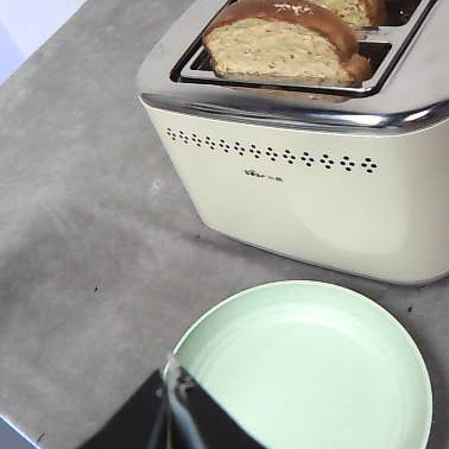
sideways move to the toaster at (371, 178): 127 millimeters right
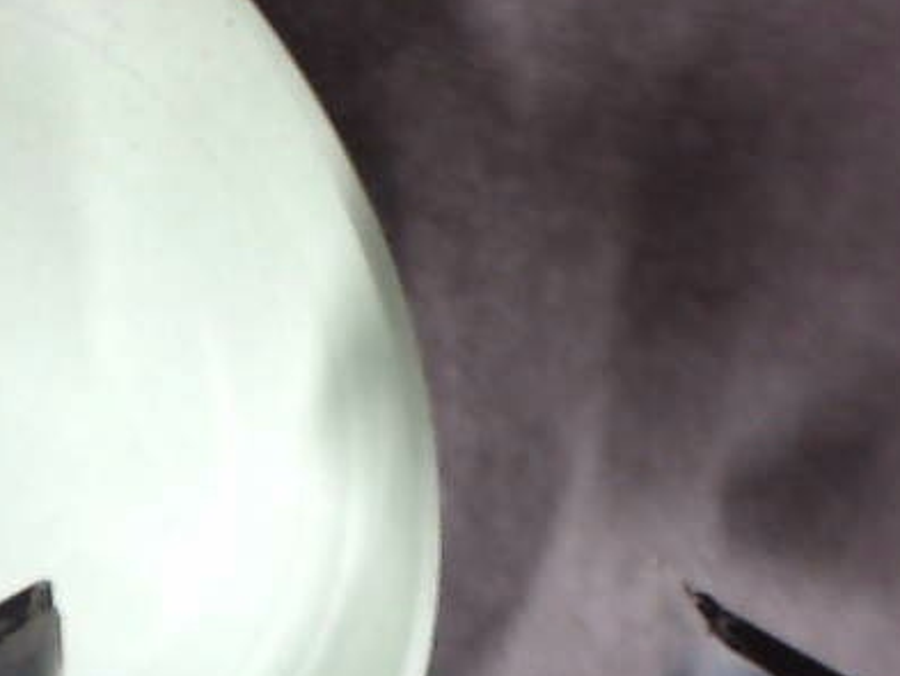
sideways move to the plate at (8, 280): 64 millimeters left
